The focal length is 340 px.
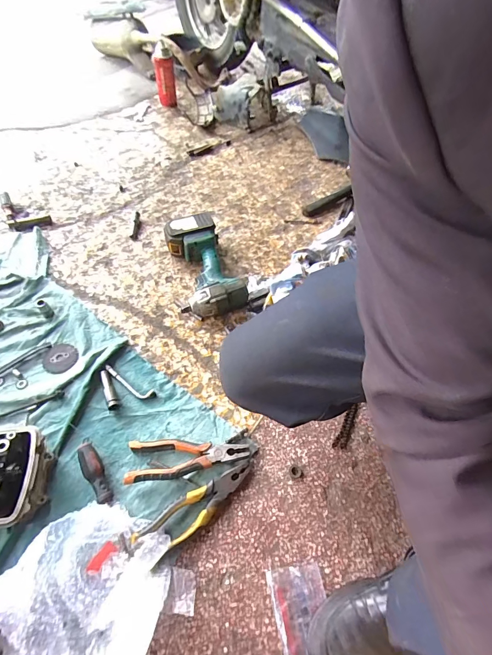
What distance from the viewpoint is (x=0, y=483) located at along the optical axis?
17.80 inches

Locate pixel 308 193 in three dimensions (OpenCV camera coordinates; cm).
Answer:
(18.4, -39.5, 102.0)

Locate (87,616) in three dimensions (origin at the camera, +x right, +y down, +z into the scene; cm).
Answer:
(-20.0, 36.5, 42.3)

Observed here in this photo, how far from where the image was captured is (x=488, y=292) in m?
0.159

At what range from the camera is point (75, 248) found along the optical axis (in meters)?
0.824

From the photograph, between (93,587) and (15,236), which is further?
(15,236)

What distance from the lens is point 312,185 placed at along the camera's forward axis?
41.01 inches

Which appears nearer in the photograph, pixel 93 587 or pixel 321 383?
pixel 321 383

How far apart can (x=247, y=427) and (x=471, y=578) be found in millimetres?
414

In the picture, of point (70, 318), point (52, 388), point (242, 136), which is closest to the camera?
point (52, 388)

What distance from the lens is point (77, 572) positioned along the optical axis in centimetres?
44.2

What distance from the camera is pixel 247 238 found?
2.897 feet

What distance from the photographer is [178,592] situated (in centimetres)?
47.0

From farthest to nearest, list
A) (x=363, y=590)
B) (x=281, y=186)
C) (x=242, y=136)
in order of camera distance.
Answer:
(x=242, y=136), (x=281, y=186), (x=363, y=590)

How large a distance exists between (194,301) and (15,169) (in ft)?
2.301

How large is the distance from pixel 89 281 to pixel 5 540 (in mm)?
498

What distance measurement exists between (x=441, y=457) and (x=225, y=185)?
956 millimetres

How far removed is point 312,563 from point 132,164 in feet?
3.565

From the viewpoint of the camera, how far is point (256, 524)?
0.525 meters

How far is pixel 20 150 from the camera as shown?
1.008 meters

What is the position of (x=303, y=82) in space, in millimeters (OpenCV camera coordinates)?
(229, -975, 1380)

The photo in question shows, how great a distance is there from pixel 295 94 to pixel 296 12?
0.617 metres

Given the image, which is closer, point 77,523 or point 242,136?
point 77,523
